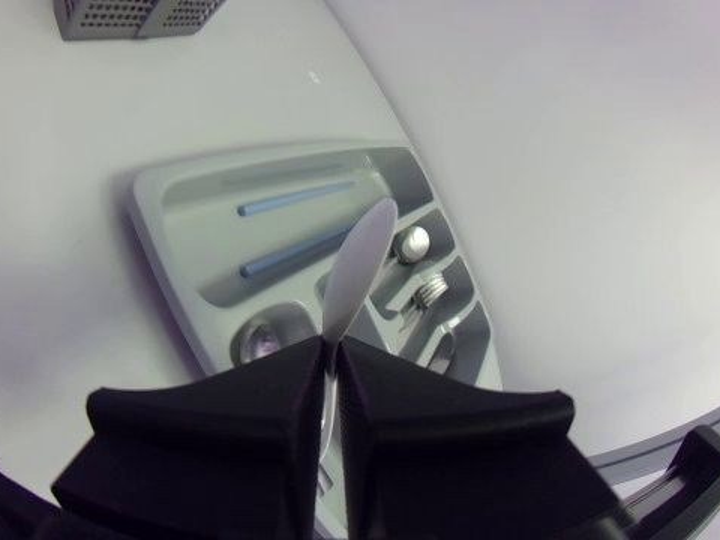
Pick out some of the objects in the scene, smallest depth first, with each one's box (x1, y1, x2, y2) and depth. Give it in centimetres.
1. silver spoon: [238, 320, 282, 363], 18.7 cm
2. gray cutlery tray: [129, 142, 498, 384], 22.2 cm
3. blue chopstick: [240, 222, 356, 278], 22.8 cm
4. blue chopstick: [237, 180, 356, 216], 23.7 cm
5. silver spoon: [393, 225, 430, 266], 39.4 cm

